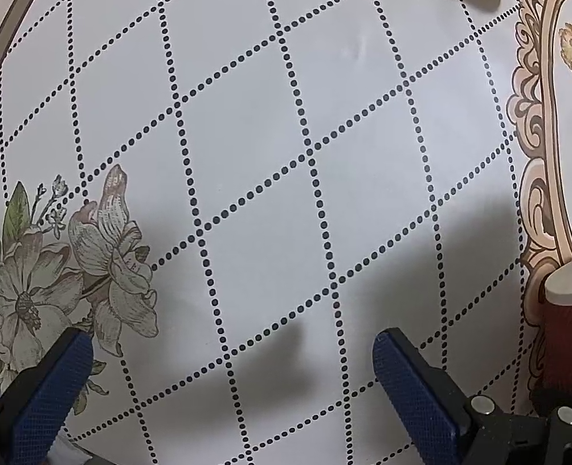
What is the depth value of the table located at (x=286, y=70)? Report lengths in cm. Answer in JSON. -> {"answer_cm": 16.1}
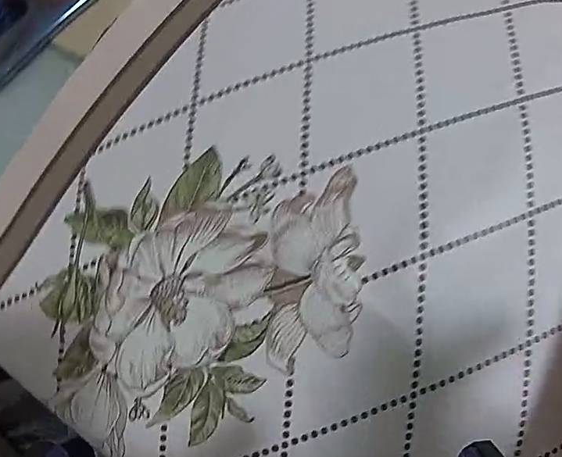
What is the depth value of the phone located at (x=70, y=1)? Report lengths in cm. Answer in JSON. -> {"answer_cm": 26.5}
